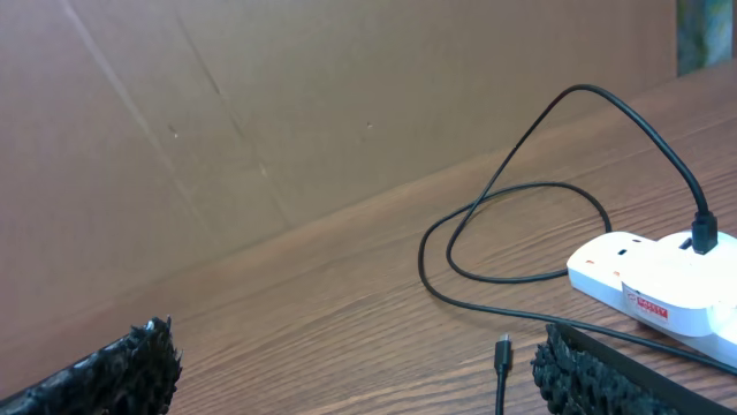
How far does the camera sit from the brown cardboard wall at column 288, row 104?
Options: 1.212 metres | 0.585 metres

0.585 metres

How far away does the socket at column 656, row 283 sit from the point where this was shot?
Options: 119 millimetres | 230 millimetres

230 millimetres

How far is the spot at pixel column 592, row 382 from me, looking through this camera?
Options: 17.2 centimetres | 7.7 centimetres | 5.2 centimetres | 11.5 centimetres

7.7 centimetres

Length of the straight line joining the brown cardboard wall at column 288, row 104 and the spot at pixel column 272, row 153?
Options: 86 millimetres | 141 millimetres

86 millimetres

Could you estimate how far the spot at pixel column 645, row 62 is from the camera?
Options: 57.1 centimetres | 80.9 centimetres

57.1 centimetres

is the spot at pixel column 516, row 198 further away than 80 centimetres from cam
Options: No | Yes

No

